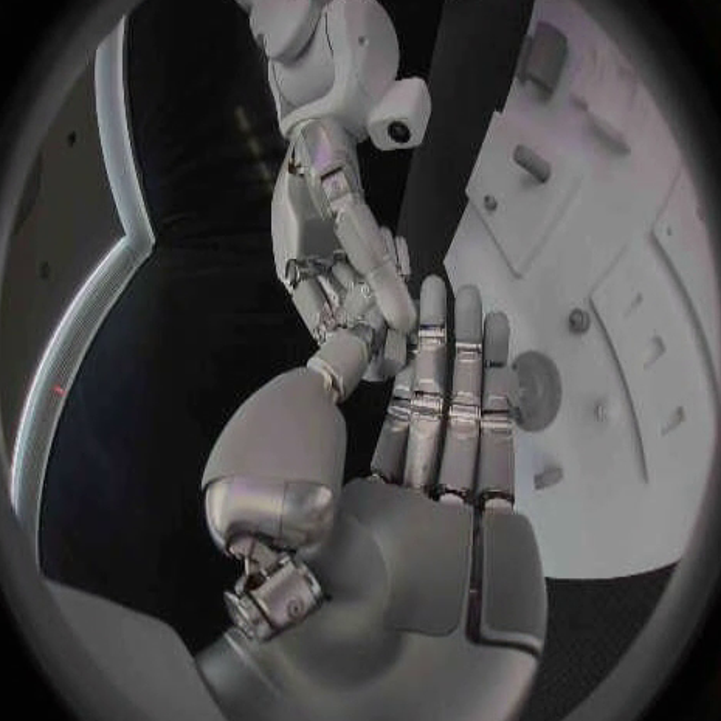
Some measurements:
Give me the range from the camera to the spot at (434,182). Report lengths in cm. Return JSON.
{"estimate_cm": 38.2}

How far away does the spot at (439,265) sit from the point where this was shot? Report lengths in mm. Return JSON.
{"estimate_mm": 369}

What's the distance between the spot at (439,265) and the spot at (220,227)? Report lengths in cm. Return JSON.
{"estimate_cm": 171.9}

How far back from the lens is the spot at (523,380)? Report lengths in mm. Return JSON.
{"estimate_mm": 161}

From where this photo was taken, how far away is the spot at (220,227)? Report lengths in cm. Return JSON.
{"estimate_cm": 132.2}

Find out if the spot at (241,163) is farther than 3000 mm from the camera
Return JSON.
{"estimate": false}

